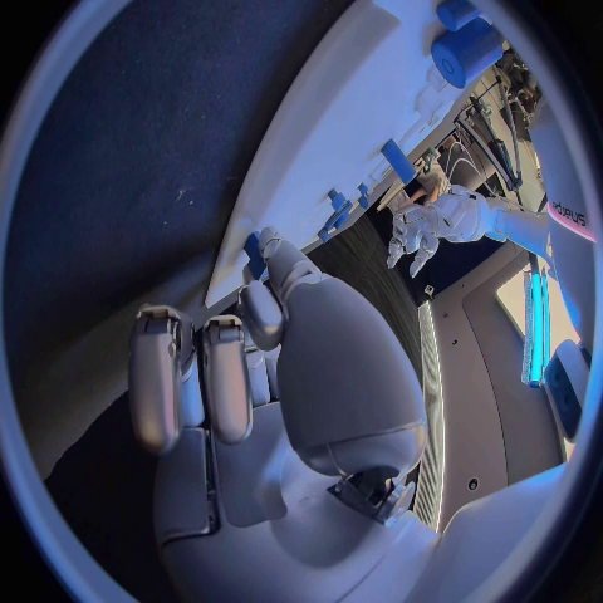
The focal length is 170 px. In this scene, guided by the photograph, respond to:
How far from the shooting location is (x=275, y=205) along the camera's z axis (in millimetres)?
89

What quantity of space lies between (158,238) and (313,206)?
0.124 metres

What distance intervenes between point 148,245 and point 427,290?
3.553 m

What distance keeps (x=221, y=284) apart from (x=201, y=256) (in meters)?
0.055

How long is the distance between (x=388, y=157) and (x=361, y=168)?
30 millimetres

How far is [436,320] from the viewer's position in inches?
84.79

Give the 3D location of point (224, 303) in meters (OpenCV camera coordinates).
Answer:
(-0.103, 0.003, 0.228)

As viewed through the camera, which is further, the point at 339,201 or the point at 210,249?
the point at 339,201

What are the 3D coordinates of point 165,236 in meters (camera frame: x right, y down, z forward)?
(-0.064, -0.025, 0.066)

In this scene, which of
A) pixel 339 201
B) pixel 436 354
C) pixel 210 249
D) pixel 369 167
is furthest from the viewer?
pixel 436 354

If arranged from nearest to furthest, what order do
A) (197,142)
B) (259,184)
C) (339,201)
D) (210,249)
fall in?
(197,142)
(259,184)
(210,249)
(339,201)

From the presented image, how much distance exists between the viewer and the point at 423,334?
7.158 feet

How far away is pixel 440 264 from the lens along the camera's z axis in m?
2.380

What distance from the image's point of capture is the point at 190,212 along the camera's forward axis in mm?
70

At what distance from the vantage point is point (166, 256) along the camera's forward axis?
2.99 inches

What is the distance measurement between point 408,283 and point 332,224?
3024 millimetres

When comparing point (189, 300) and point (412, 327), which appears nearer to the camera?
point (189, 300)

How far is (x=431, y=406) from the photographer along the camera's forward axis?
1327 millimetres

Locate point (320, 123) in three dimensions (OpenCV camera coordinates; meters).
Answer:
(0.010, -0.058, 0.055)

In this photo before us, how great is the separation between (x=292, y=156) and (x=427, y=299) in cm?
354.3

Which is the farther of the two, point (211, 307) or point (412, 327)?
point (412, 327)

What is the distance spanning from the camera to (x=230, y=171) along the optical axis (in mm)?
70

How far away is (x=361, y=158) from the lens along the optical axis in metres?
0.118
